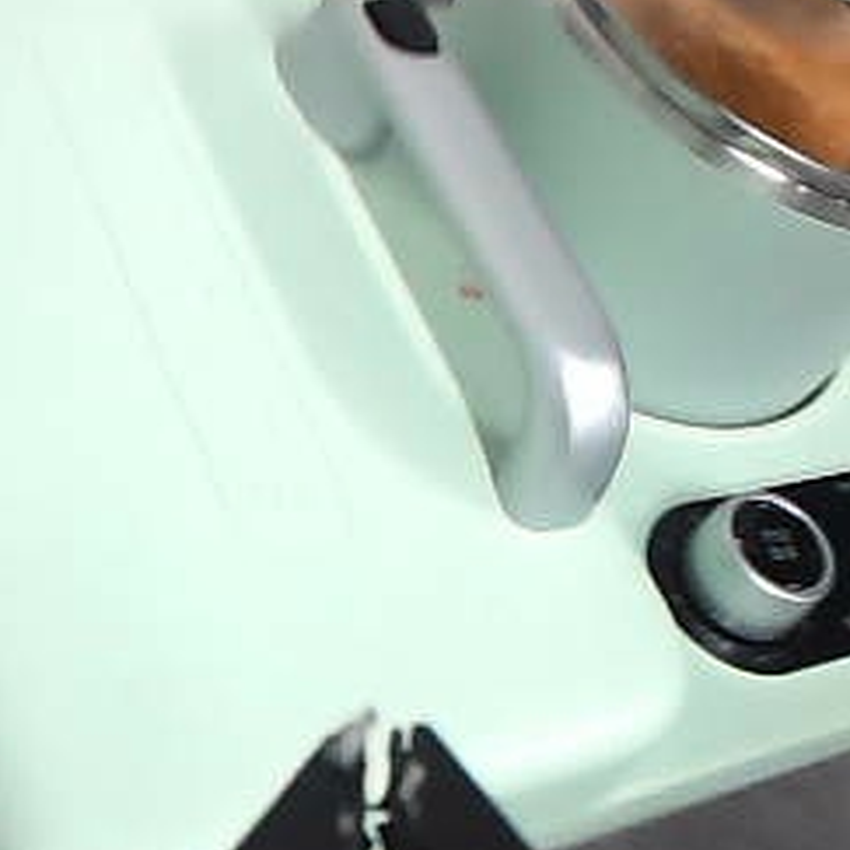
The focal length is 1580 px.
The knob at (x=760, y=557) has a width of 3.4cm.
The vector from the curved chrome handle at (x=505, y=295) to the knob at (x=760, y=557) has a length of 10.3cm.
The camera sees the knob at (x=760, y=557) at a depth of 39.0cm.
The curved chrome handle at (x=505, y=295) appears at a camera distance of 34.0cm.
